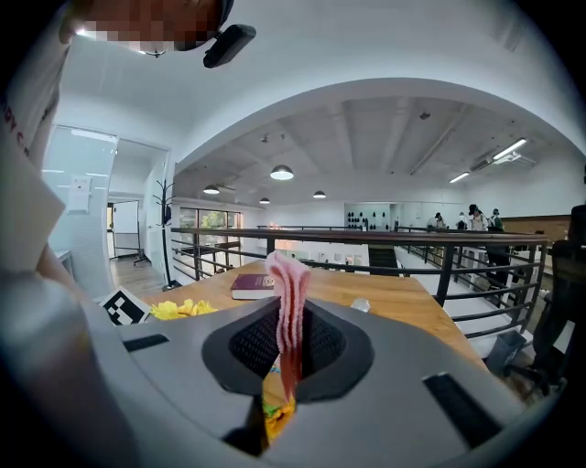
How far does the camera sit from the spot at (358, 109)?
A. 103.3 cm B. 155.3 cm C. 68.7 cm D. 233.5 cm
D
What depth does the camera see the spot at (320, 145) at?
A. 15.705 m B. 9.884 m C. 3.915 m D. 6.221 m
C
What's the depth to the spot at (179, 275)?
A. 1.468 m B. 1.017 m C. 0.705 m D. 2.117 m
D
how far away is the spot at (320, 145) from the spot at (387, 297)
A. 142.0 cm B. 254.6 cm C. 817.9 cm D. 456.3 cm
D
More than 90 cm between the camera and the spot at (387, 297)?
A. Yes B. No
B
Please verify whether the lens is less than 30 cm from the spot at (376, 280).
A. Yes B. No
B
